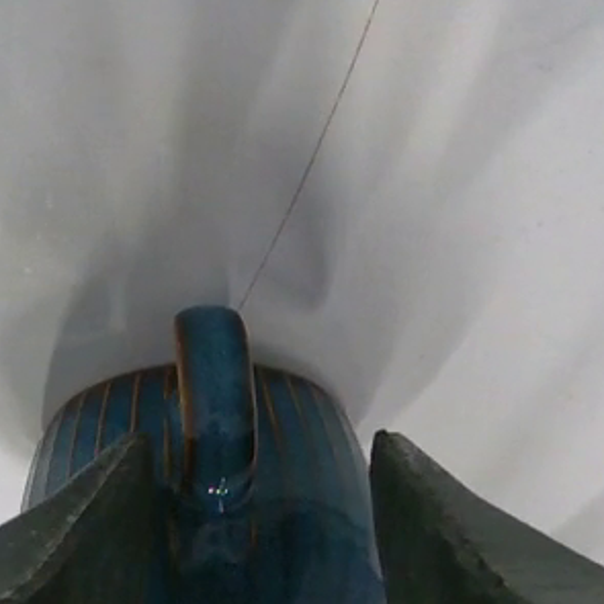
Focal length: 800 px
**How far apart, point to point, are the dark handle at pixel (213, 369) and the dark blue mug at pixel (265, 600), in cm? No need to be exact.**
Estimated: 5cm.

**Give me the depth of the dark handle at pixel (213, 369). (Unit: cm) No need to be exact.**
The depth is 15cm.

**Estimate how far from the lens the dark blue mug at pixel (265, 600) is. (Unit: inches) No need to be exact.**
That's 6in.

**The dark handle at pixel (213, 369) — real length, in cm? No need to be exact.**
Maybe 4cm.

